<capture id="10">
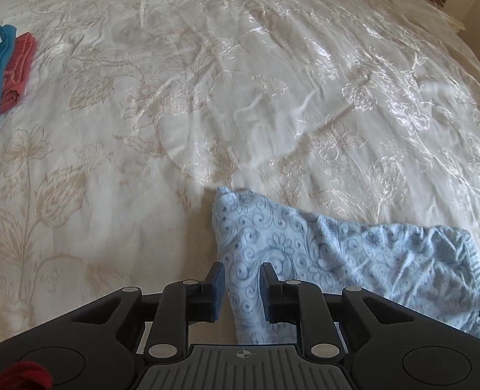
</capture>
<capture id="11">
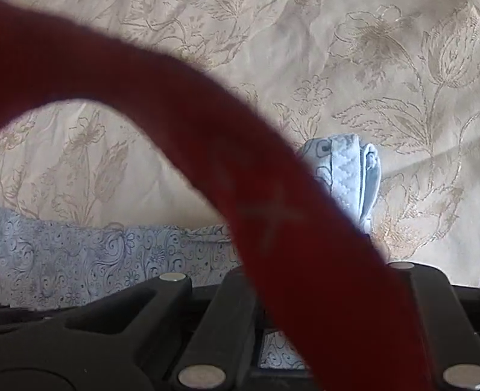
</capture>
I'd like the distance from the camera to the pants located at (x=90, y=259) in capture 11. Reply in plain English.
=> It's about 39.5 cm away.
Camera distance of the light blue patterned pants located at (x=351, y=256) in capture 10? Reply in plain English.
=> Its depth is about 21.2 cm.
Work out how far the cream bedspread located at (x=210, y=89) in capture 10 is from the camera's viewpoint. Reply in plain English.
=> Looks like 29.3 cm.
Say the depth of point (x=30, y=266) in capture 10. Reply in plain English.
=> Somewhere near 17.8 cm.
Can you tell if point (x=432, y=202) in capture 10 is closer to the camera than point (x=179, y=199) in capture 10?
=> no
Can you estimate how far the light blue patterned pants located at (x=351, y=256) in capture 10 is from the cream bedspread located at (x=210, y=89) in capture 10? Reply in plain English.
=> ~22.5 cm
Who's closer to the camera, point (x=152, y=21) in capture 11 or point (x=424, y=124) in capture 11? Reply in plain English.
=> The closer one is point (x=424, y=124) in capture 11.
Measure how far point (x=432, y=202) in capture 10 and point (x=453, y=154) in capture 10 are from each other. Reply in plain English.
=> roughly 12.5 cm
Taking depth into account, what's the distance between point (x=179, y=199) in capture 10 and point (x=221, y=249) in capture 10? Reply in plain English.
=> roughly 5.9 cm
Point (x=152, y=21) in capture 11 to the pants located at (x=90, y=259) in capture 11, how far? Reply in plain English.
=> They're about 29.2 cm apart.
